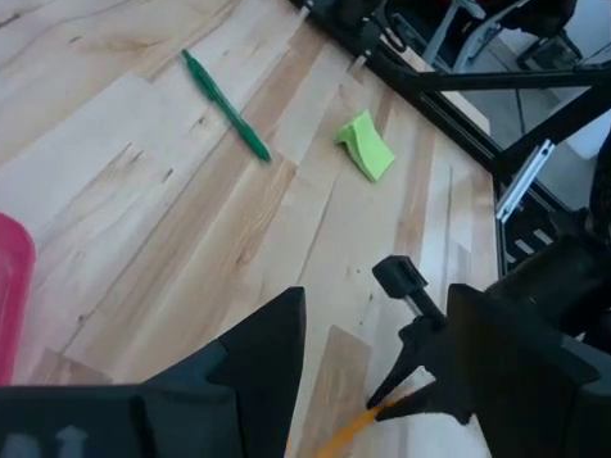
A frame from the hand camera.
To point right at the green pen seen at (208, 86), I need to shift 5.5 inches left and 2.0 inches up.
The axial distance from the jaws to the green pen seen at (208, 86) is 13.5 inches.
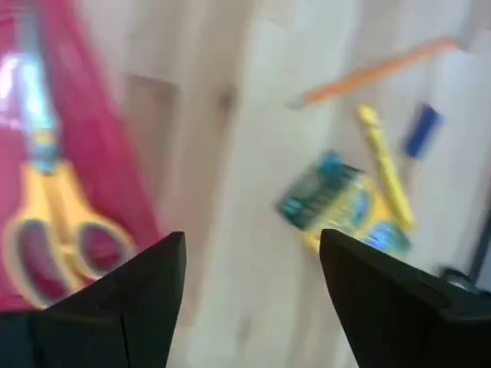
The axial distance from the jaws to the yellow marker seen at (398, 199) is 7.5 inches.
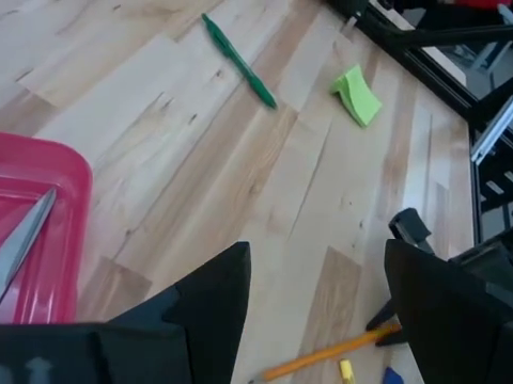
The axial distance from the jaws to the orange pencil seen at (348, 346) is 6.0 inches.
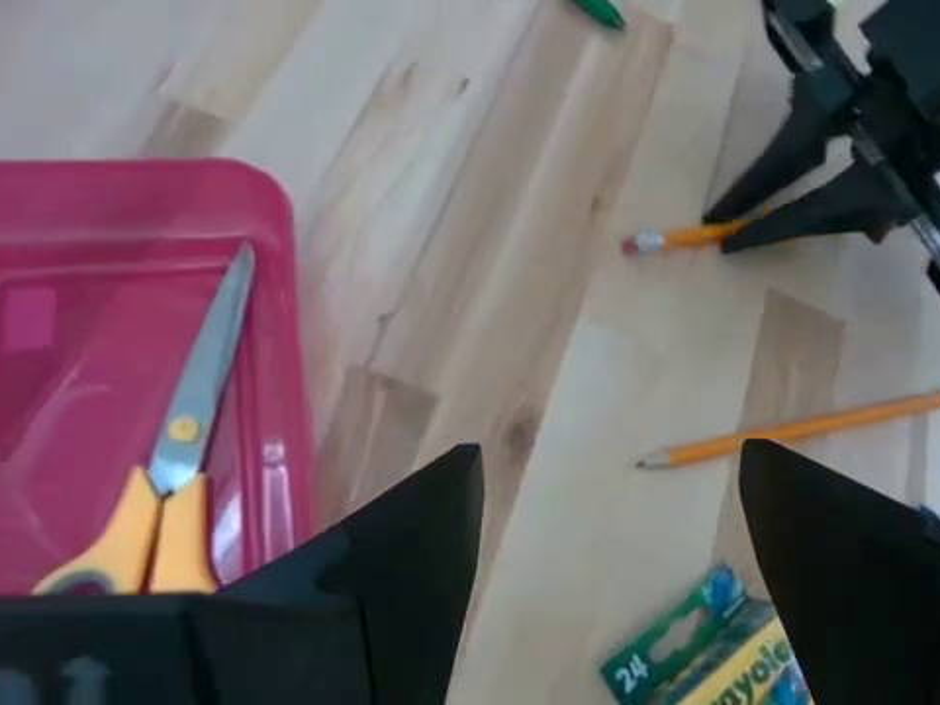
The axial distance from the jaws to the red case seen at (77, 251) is 5.8 inches.
